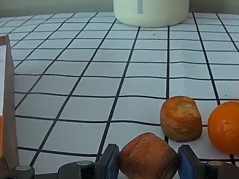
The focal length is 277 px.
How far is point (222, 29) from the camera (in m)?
0.437
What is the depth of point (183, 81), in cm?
28.5
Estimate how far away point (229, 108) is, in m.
0.183
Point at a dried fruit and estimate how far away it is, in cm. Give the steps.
Position in the image: (180, 117)
Edges: (160, 121), (201, 116)
Apparent span = sqrt((201 - 160)**2 + (121 - 116)**2) = 41 px
Actual span ~ 3.0 cm
Depth = focal length * actual span / apparent span = 277 * 3.0 / 41 = 20.3 cm
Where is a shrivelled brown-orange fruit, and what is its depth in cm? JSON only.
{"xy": [148, 166], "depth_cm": 13.2}
